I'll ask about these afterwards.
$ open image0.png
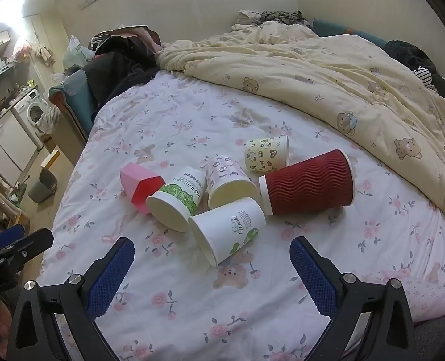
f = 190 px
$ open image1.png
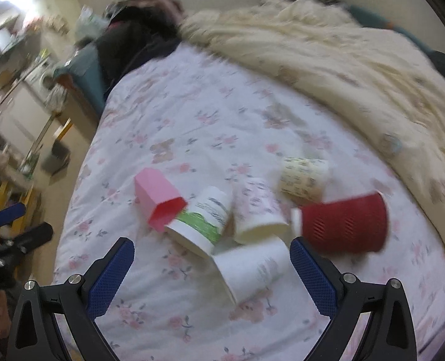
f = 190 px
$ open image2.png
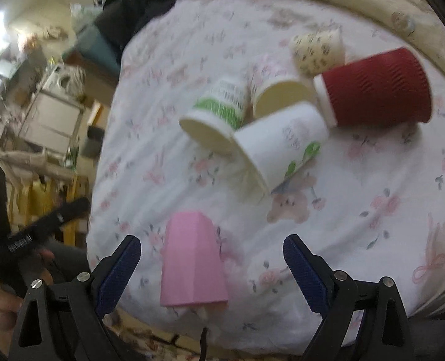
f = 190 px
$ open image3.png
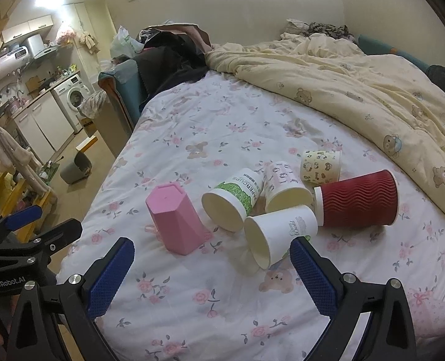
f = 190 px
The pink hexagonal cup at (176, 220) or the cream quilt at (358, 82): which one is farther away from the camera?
The cream quilt
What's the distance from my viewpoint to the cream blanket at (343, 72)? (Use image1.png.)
32.5 centimetres
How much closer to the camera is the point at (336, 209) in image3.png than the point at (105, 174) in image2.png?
10.2 centimetres
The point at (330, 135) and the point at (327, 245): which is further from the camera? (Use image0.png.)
The point at (330, 135)
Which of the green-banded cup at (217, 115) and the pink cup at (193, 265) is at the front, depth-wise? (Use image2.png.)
The pink cup
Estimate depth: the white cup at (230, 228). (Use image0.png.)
20.8 centimetres
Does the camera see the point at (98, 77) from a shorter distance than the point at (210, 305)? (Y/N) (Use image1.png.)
N
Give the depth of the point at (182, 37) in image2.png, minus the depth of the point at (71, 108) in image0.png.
-5.9 centimetres
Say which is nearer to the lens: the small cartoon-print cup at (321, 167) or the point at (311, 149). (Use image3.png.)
The small cartoon-print cup at (321, 167)
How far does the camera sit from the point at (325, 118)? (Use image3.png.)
42.9 centimetres
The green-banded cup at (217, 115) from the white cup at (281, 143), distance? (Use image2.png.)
7.7 centimetres
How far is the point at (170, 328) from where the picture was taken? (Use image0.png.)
17.3 centimetres
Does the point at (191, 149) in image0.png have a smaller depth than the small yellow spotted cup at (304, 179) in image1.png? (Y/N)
N
